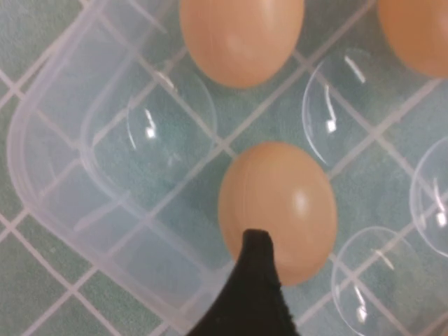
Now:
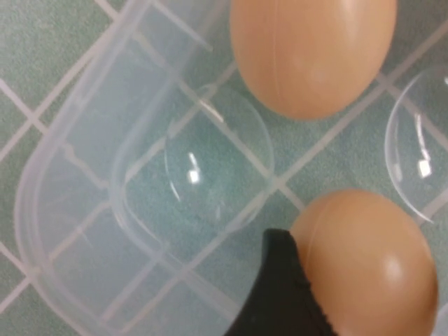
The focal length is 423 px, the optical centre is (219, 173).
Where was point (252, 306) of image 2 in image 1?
on the gripper
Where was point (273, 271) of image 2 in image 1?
on the gripper
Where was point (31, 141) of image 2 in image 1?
[13, 109]
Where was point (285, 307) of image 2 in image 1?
on the gripper
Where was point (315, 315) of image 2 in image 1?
on the gripper
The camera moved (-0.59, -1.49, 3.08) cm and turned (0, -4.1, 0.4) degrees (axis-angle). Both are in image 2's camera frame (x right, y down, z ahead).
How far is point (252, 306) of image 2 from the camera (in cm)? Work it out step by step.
Match in image 1: it moves with the camera, so can't triangulate
Depth by eye ≈ 7.5 cm
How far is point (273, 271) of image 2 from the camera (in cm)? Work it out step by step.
Match in image 1: it moves with the camera, so can't triangulate
Depth by eye ≈ 8.9 cm
